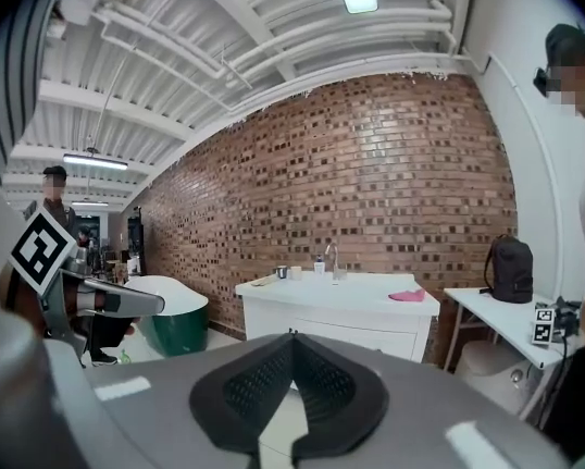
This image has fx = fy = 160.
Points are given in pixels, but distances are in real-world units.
Please determine how far apart the point at (x=303, y=283) and the point at (x=364, y=216) are.
Answer:
Just about 63.1 cm.
What's the 3D distance the point at (x=409, y=167) to the point at (x=194, y=169)?
Answer:
It's about 240.9 cm.
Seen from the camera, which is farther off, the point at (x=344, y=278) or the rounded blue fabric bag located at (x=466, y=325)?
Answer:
I can't tell, because I don't see any rounded blue fabric bag.
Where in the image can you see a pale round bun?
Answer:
There isn't a pale round bun in this view.
Work out how far the cabinet located at (x=337, y=316) is from the camera's viewpoint.
Answer:
Somewhere near 67.0 cm.
